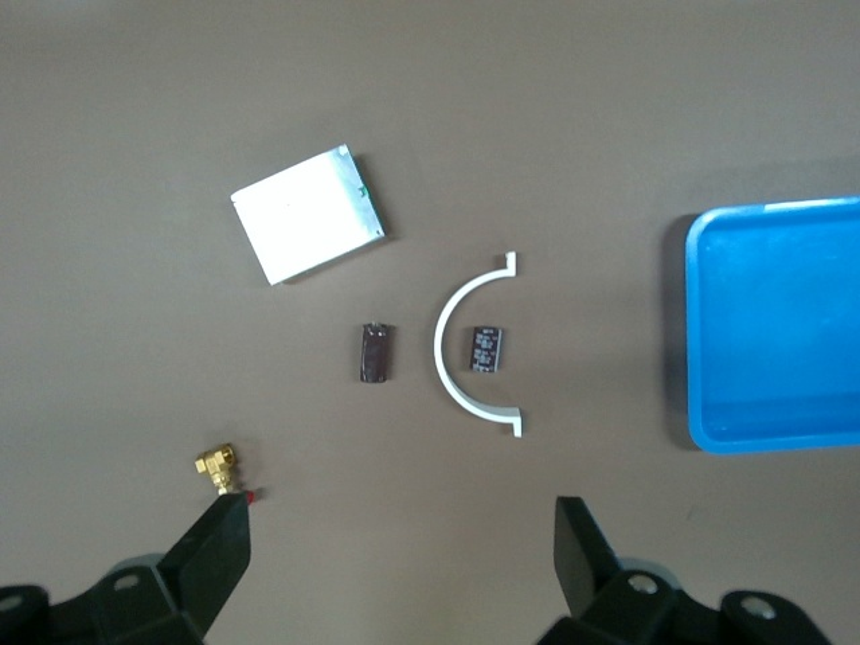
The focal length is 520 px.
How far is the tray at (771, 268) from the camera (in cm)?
55.2
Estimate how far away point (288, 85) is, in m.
0.548
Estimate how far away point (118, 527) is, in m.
0.615
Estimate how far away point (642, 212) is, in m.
0.560
